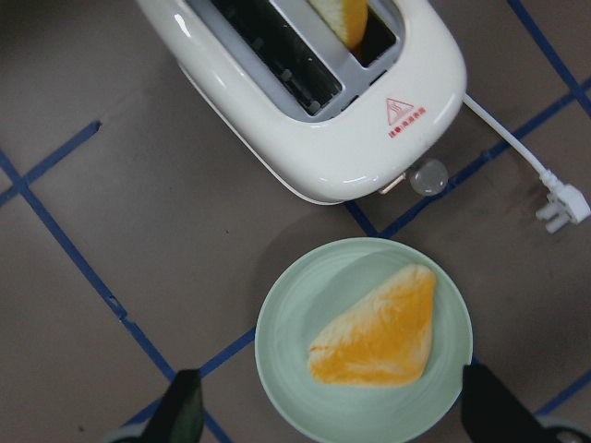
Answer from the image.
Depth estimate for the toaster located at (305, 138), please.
246 mm
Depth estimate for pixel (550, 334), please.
416 mm
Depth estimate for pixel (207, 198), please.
406 mm
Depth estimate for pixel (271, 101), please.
247 mm
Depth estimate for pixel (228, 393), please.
414 mm
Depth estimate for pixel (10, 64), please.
398 mm
